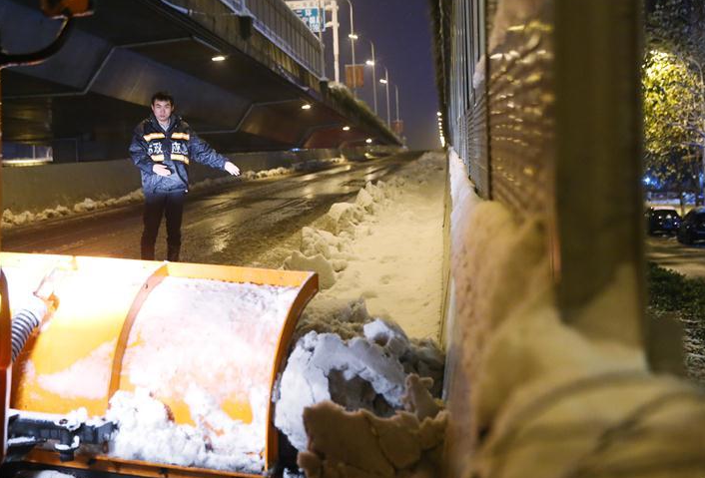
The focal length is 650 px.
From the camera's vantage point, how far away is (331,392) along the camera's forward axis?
322cm

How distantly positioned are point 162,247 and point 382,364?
758 cm

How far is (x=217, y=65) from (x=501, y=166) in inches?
867

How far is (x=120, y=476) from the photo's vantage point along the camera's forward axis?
3.16 m

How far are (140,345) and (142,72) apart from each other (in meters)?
20.5

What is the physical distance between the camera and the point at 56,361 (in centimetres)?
333

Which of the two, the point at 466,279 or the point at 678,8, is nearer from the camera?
the point at 466,279

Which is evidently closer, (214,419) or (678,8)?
(214,419)

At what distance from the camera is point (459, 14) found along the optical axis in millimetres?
5480

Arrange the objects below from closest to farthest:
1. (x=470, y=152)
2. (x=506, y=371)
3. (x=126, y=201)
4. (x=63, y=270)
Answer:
(x=506, y=371) → (x=63, y=270) → (x=470, y=152) → (x=126, y=201)

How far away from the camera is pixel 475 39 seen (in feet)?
11.3

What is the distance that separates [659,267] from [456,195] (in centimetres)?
1362

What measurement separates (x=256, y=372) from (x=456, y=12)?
4.28 metres

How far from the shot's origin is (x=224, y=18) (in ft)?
61.3

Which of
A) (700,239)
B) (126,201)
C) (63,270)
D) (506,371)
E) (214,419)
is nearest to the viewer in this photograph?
(506,371)

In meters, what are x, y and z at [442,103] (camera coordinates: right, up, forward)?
(2.98, 4.49, 21.63)

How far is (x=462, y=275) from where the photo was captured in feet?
7.74

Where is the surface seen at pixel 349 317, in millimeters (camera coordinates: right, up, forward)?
(-27, -541, 4526)

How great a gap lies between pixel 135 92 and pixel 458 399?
2257cm

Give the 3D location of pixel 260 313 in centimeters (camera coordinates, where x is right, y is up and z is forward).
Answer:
(-50, -40, 354)

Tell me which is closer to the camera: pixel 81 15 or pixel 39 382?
pixel 81 15

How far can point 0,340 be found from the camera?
281 cm

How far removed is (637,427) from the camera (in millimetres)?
1070
